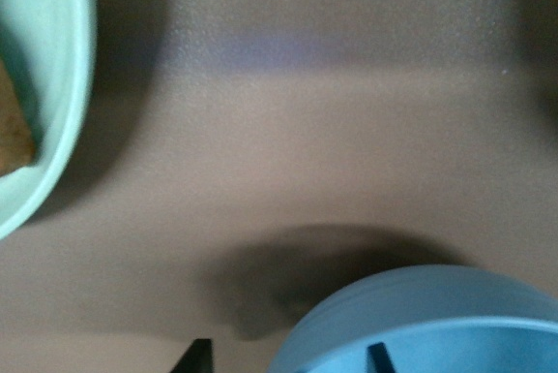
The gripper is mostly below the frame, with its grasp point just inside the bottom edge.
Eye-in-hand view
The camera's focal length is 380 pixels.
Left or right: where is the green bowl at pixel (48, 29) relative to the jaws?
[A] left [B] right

[A] left

